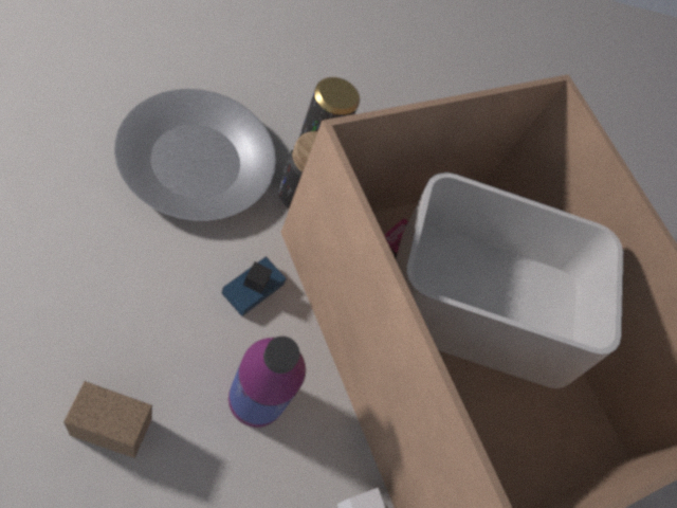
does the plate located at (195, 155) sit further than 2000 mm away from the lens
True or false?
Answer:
False.
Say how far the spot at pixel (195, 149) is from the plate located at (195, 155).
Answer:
8 mm.
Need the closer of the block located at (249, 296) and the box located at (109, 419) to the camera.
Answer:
The box.
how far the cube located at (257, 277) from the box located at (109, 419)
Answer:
210 mm.
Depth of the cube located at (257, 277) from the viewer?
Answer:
729 mm.
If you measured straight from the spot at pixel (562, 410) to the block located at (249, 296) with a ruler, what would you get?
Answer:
393 mm.
